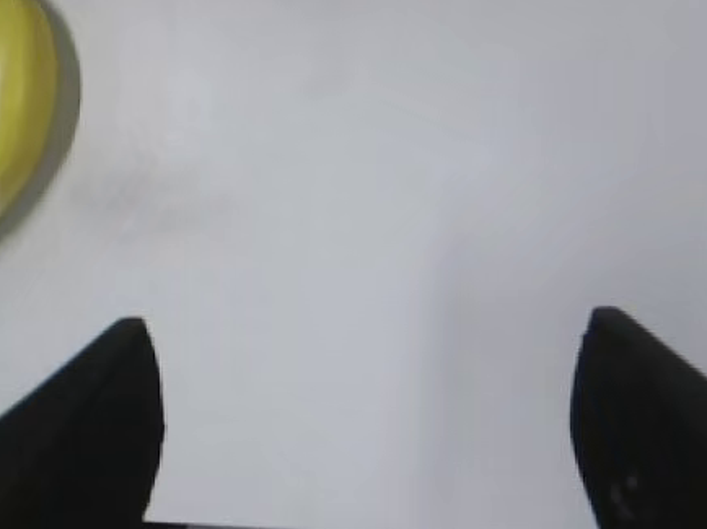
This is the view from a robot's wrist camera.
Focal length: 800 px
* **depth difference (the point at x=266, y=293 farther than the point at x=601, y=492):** 20.8 centimeters
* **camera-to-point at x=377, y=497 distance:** 33.1 centimeters
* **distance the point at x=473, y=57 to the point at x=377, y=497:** 18.0 centimeters
